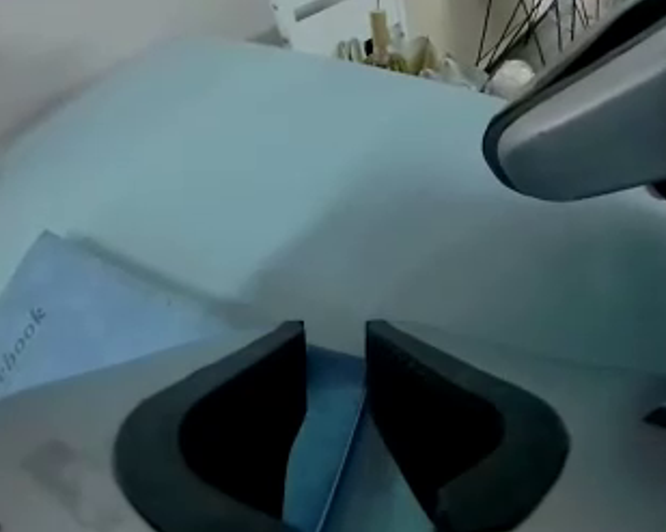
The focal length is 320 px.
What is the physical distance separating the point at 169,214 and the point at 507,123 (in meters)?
0.184

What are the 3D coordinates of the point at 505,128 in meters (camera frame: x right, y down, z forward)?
(0.047, -0.035, 0.076)

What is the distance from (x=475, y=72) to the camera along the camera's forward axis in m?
0.477

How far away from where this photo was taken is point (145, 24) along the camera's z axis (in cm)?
42.0

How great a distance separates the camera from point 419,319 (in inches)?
4.96

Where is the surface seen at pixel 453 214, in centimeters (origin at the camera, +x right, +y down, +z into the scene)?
(5.7, -2.3, 14.8)

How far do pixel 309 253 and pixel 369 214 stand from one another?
0.035 meters

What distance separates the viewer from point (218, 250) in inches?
6.41

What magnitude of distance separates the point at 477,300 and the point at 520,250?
0.031 m

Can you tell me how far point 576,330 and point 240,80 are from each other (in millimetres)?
324

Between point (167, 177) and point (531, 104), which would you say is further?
point (167, 177)

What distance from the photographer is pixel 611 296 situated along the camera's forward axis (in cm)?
11.1

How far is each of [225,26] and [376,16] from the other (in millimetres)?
319

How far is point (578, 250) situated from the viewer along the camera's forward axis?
12.4cm

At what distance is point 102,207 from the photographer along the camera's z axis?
20.3cm

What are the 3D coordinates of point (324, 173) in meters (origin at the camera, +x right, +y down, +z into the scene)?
(-0.005, -0.052, 0.180)

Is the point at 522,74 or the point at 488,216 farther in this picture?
the point at 522,74

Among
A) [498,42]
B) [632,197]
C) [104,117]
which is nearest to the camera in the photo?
[632,197]

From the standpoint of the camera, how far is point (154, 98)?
299 mm

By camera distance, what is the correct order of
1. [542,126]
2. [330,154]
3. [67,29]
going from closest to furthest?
[542,126] → [330,154] → [67,29]

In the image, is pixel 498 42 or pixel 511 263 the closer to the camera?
pixel 511 263

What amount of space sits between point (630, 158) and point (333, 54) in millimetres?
623

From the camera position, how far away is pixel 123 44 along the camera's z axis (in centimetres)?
41.7
